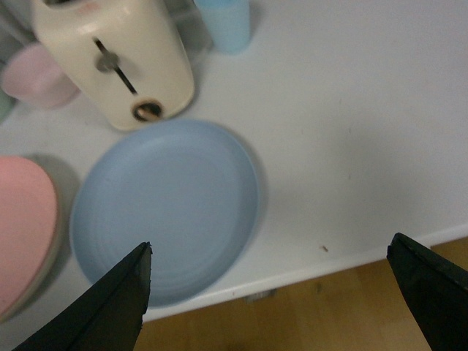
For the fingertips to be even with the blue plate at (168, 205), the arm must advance 0.21 m.
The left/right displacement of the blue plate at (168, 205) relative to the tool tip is 0.09 m to the left.
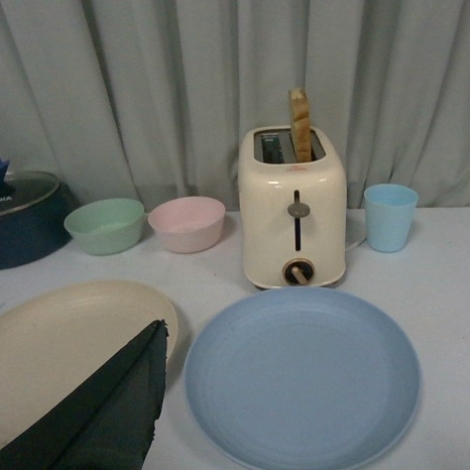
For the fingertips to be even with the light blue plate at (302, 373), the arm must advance 0.20 m.
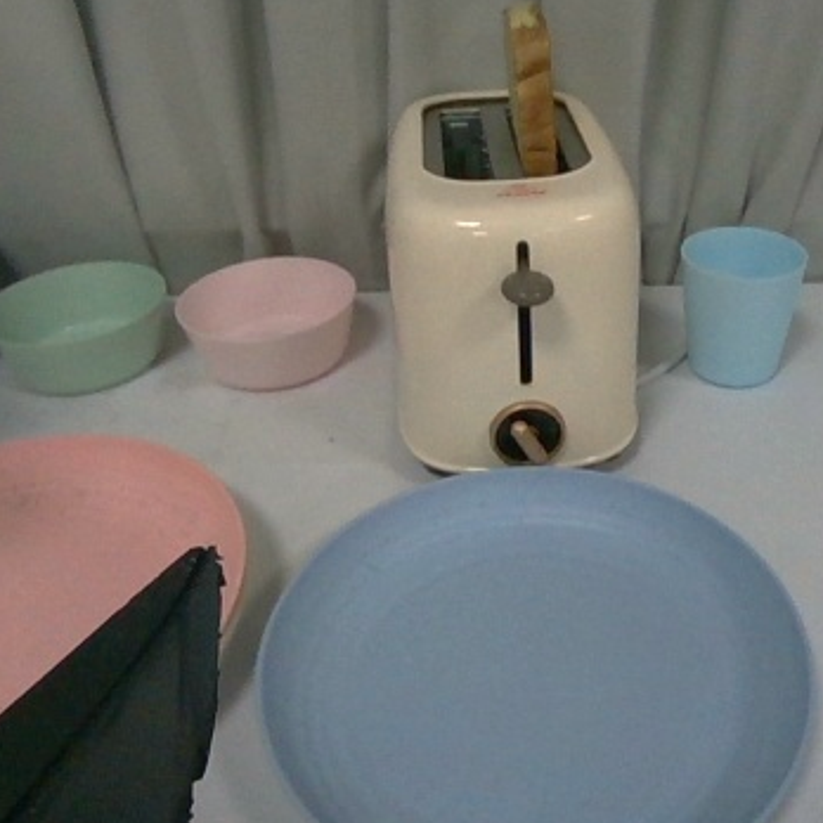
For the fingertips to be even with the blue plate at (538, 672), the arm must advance 0.20 m.
